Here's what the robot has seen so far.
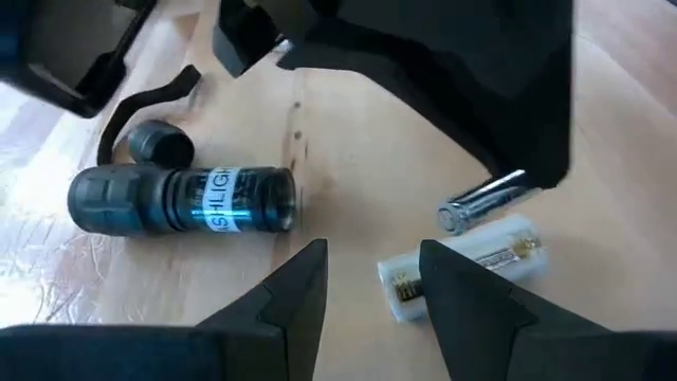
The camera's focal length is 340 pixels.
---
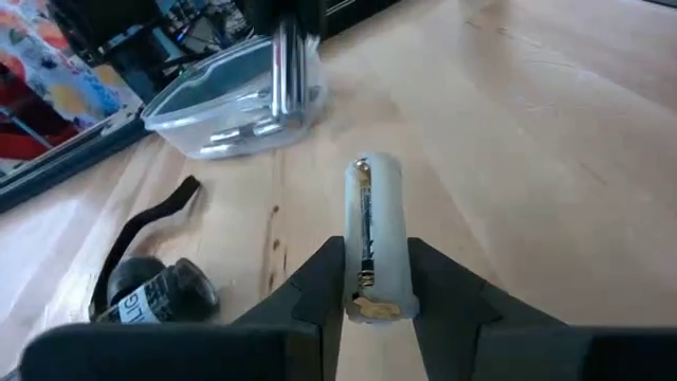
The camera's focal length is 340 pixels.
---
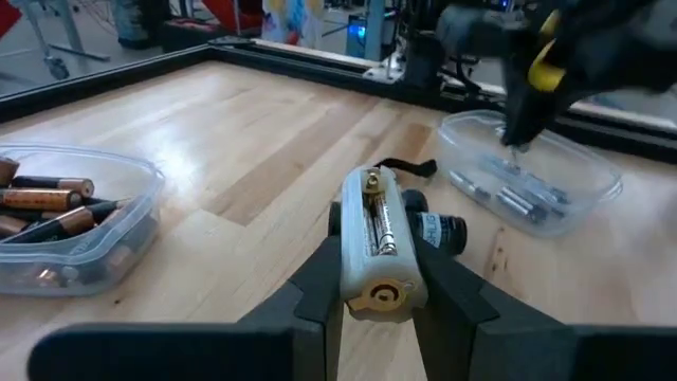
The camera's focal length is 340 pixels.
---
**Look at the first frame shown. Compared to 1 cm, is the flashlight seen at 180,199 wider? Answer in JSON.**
{"value": true}

